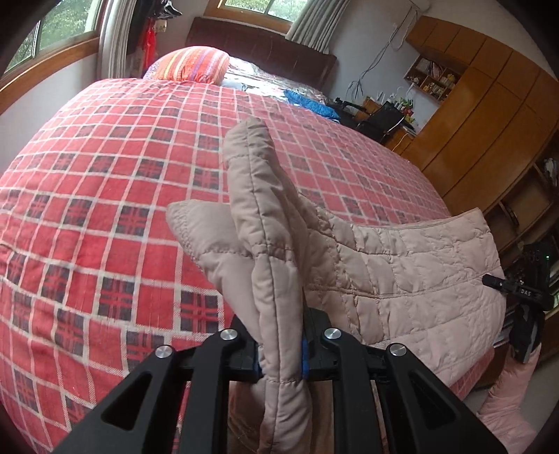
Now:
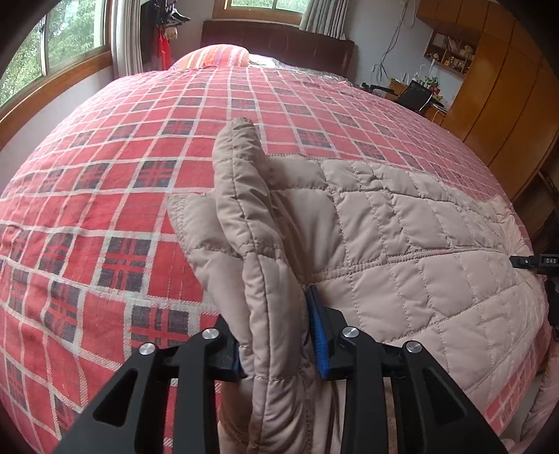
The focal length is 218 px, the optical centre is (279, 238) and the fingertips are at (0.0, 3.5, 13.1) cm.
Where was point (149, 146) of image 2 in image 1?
[125, 188]
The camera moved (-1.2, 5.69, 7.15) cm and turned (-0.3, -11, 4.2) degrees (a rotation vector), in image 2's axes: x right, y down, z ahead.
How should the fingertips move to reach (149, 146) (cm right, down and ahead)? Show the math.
In image 1: (125, 188)
Lens distortion: too large to triangulate
Depth by eye ≈ 22.2 cm
Right of the camera ≈ -16.5 cm
Down from the camera ≈ -11.6 cm
Offset = (right, down, depth) - fingertips = (-16.5, -11.6, 22.2) - (0.0, 3.5, 13.1) = (-16.5, -15.1, 9.1) cm
Is that point where the fingertips would close? no
